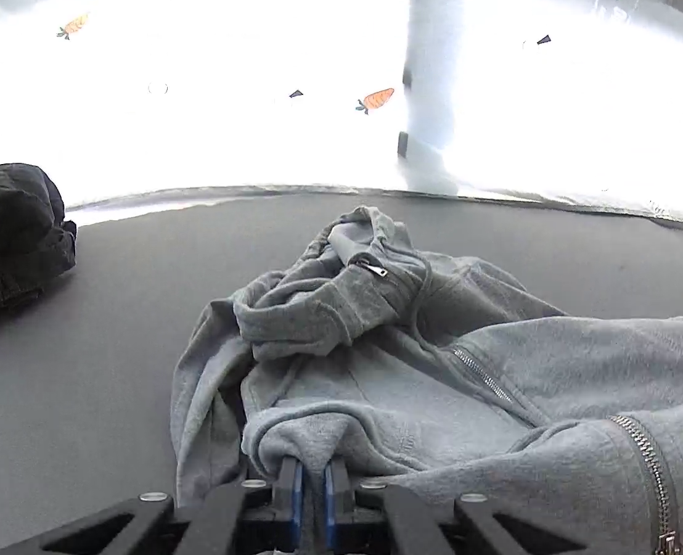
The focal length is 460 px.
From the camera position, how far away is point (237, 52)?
603 millimetres

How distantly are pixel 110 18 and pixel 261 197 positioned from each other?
38.3 centimetres

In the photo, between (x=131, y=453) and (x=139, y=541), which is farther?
(x=131, y=453)

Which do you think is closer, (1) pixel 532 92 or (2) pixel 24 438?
(2) pixel 24 438

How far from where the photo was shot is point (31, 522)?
27.9 cm

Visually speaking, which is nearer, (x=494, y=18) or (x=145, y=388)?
(x=145, y=388)

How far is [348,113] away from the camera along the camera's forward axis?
0.672 metres

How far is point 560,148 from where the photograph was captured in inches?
28.08

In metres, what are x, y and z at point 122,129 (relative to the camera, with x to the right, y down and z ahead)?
(-0.336, -0.247, 0.651)

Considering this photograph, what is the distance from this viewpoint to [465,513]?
83mm

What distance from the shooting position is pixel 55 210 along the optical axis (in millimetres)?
491

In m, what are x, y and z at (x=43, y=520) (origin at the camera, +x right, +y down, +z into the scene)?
(-0.245, 0.189, 0.283)

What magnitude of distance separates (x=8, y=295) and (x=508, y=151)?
0.753 meters

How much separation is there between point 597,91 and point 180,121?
66.5 centimetres

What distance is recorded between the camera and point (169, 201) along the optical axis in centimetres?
72.3

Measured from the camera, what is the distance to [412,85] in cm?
64.8

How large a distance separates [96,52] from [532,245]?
70.8 cm
